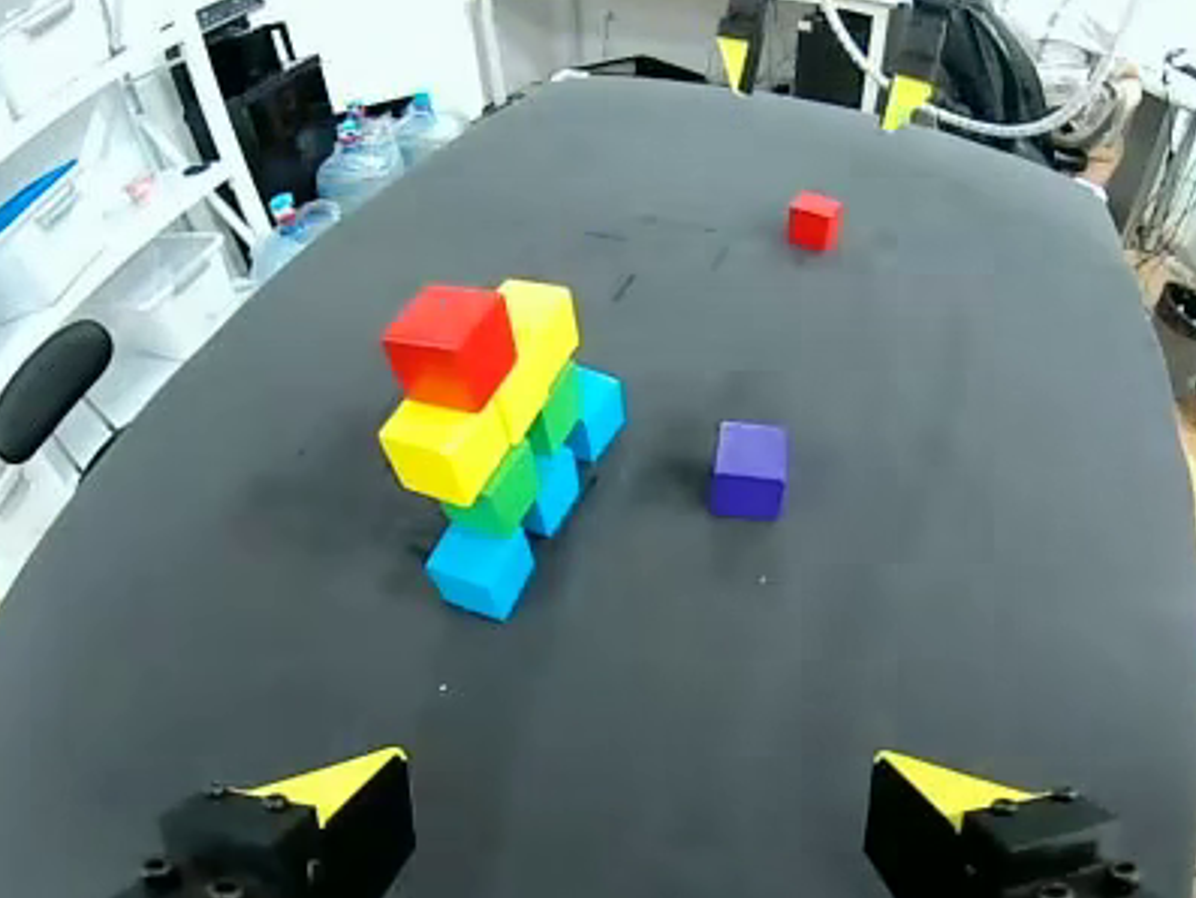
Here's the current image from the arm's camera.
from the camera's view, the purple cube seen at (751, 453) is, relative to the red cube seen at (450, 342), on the right.
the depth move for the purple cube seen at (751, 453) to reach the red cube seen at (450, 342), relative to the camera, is closer
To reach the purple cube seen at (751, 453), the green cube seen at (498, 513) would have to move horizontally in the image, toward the right.
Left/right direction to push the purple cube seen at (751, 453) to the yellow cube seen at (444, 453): left.
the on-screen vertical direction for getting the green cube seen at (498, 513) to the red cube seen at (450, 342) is up
